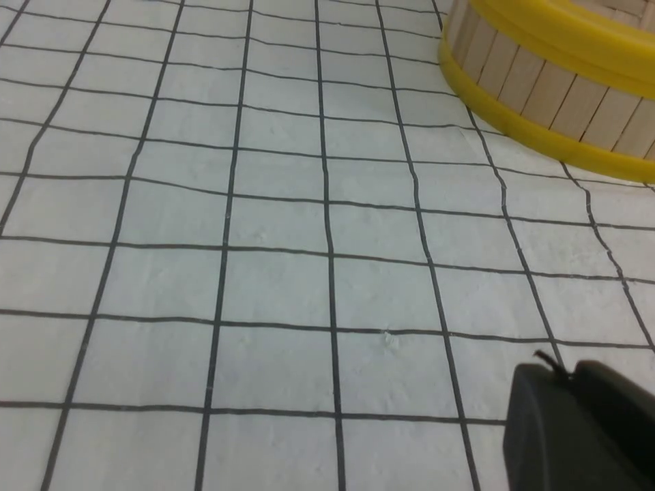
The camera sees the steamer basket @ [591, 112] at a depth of 36 centimetres.
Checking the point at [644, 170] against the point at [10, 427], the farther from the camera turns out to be the point at [644, 170].
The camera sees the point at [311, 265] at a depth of 28 centimetres.
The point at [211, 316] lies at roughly 25 centimetres from the camera.
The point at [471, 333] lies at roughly 27 centimetres from the camera.
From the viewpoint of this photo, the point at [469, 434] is 23 centimetres away.
